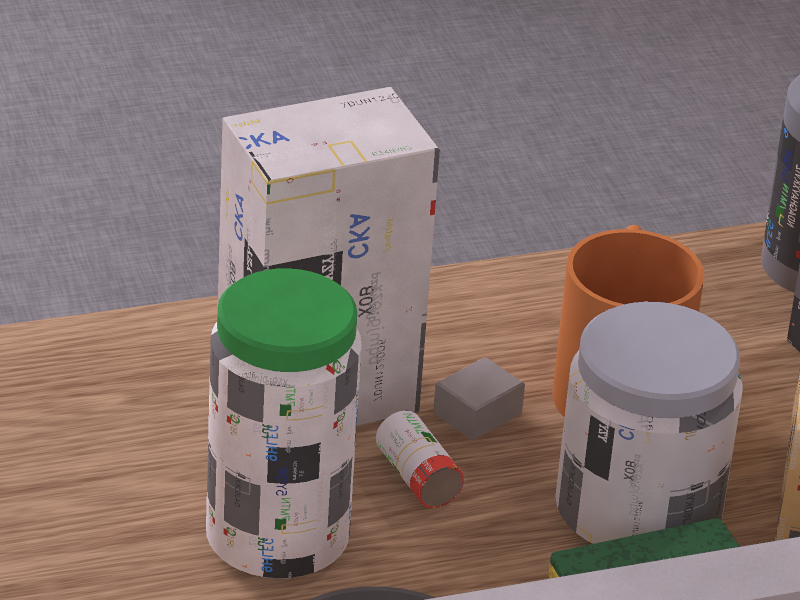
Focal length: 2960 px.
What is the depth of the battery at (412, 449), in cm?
158.1
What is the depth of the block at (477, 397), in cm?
155.0
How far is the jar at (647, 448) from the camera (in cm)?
148.0
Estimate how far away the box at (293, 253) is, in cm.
154.3
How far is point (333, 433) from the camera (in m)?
1.408
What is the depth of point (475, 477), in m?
1.529
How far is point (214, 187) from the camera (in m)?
2.820
